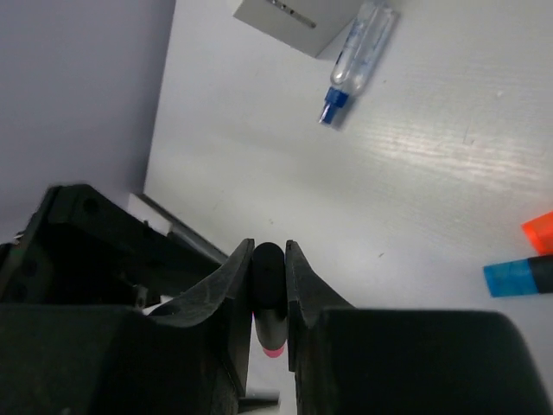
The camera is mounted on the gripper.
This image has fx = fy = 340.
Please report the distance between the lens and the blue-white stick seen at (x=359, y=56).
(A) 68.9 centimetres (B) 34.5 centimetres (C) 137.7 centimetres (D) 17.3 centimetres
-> B
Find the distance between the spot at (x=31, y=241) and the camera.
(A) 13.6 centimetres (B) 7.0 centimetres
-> A
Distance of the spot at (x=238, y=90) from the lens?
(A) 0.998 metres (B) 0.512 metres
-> B
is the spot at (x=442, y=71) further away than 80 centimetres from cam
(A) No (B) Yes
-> A
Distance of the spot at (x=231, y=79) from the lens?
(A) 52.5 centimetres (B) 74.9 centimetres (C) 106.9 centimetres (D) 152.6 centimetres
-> A
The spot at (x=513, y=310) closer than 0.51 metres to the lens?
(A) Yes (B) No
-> A
